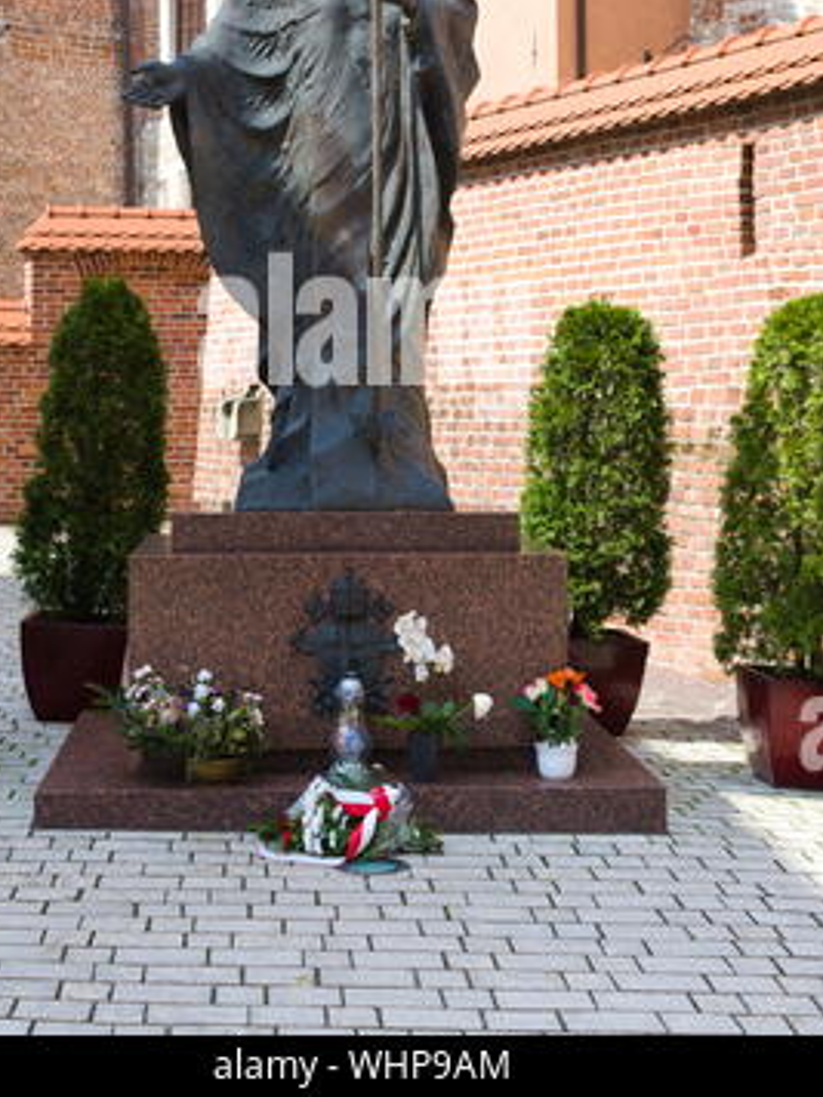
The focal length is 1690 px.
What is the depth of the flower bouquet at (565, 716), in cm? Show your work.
Edges: (560, 667), (560, 781)
True size: about 37.6 cm
Size in pixels = 781 - 667 = 114 px
Depth = focal length * true size / size in pixels = 1690 * 37.6 / 114 = 557.4 cm
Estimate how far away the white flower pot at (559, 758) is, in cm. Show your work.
Edges: (535, 760), (578, 760)
True size: about 14.1 cm
Size in pixels = 578 - 535 = 43 px
Depth = focal length * true size / size in pixels = 1690 * 14.1 / 43 = 554.2 cm
